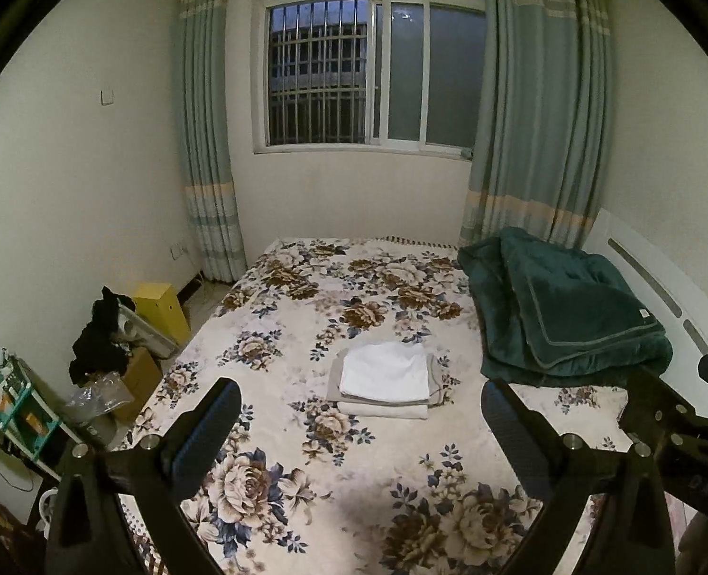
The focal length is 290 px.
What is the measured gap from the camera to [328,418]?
0.805 metres

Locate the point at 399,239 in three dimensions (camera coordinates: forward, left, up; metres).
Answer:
(1.807, -0.284, 0.303)

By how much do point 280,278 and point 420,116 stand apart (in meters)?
1.349

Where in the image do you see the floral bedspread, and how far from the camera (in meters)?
(310,470), 0.655 meters

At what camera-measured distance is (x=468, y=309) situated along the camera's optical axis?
3.977 ft

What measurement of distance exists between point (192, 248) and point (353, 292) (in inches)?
64.04

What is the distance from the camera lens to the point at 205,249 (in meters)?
2.139

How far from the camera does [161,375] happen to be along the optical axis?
4.728 feet

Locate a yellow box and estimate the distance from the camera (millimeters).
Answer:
(160, 305), 1505 millimeters

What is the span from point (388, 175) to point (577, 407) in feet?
5.441

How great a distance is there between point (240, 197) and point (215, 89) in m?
0.875

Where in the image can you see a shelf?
[11,414]

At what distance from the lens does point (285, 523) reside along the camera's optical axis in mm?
521

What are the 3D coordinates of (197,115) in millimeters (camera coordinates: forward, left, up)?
(1542, 1092, 1197)

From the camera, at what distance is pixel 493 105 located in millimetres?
1294

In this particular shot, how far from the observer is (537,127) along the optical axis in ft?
4.221

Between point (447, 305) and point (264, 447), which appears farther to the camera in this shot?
point (447, 305)

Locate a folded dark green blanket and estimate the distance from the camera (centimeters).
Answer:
(562, 309), 78.4 centimeters

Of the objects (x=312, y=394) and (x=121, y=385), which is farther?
(x=121, y=385)

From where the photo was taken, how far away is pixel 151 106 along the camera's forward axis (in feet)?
4.325

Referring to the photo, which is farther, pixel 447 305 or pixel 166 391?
pixel 447 305
